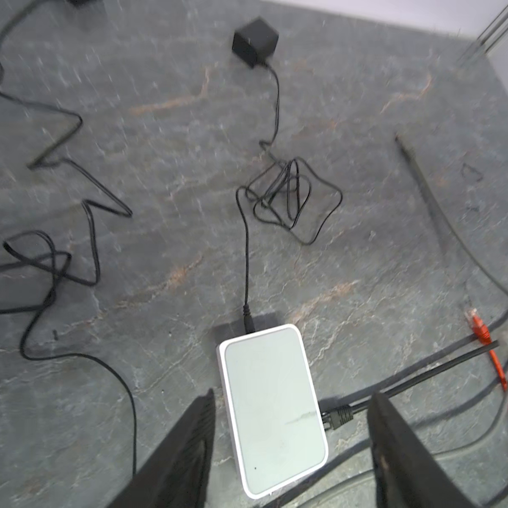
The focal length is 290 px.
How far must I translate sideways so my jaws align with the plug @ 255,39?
Close to 3.0 cm to the left.
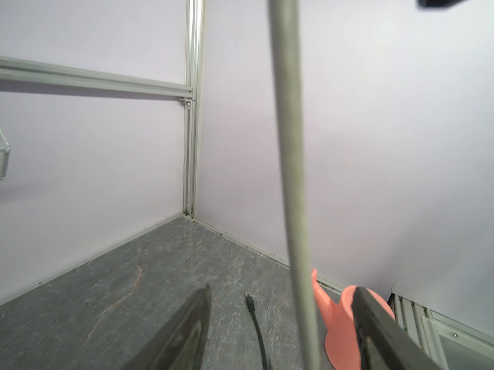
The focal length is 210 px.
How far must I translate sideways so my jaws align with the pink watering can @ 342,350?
Close to 11.8 cm to the right.
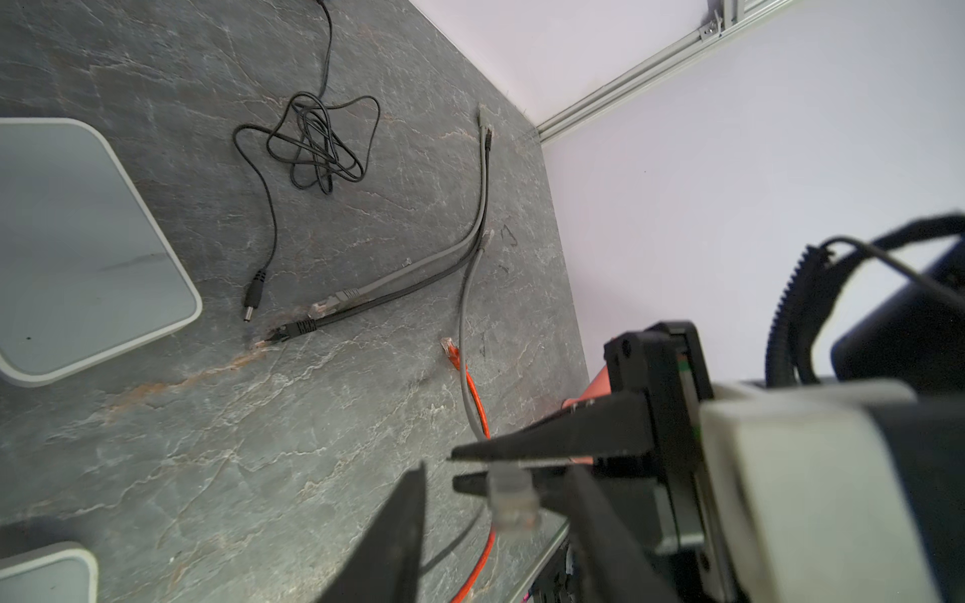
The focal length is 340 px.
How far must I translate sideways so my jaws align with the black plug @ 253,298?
Close to 15.2 cm to the left.
